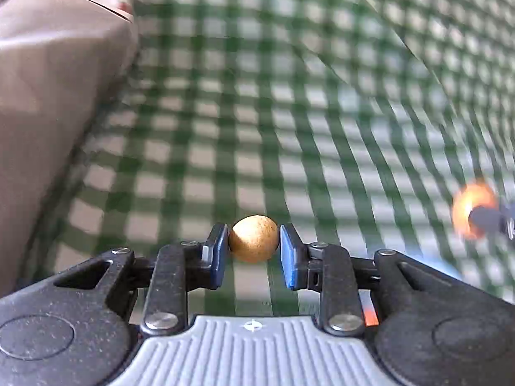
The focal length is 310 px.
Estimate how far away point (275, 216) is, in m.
0.349
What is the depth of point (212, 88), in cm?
50.8
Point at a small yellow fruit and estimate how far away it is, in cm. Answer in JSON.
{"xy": [253, 238], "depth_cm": 13.8}
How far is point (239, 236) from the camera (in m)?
0.140
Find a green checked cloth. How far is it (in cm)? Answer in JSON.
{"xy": [335, 68], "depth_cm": 54.6}
